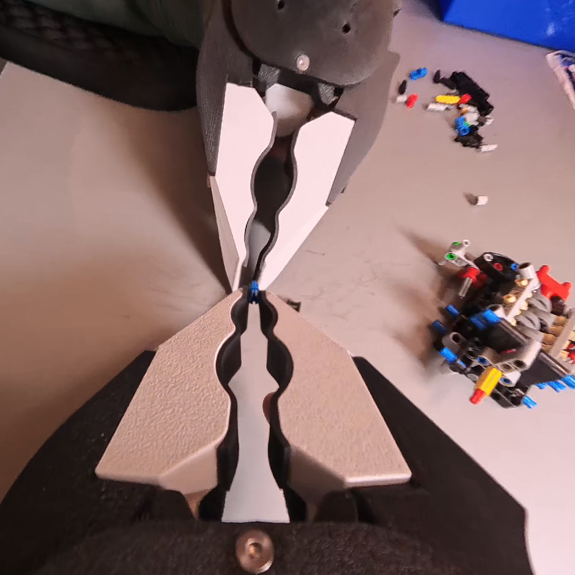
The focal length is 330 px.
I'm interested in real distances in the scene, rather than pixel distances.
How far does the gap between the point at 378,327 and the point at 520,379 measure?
80mm

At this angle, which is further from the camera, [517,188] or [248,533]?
[517,188]

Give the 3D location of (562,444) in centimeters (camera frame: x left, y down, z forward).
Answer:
(-16.0, 9.3, 19.9)

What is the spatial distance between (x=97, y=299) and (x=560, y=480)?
27.9cm

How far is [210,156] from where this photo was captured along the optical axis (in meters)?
0.16

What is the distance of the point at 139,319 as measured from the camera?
0.571 feet

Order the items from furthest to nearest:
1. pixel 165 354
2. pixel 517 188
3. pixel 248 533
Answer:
pixel 517 188 > pixel 165 354 > pixel 248 533

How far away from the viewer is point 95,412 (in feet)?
0.23

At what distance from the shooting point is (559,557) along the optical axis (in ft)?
0.55

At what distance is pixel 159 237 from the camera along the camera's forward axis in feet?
0.66

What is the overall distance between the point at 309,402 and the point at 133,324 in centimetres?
13.1

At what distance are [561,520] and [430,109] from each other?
0.32 metres

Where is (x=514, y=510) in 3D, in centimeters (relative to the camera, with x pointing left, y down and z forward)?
(-11.9, 11.9, 17.3)

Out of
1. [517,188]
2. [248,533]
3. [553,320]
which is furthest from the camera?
[517,188]

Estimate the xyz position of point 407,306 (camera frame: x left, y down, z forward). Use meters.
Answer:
(-0.076, 0.014, 0.221)

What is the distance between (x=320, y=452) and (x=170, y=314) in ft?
0.45

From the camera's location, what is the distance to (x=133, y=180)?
0.716 ft

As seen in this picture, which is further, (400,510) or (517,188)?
(517,188)

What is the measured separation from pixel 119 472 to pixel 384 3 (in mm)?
202

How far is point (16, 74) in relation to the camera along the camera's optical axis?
0.24m

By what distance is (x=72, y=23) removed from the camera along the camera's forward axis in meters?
0.25

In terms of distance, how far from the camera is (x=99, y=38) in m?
0.25

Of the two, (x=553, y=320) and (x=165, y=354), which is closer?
(x=165, y=354)
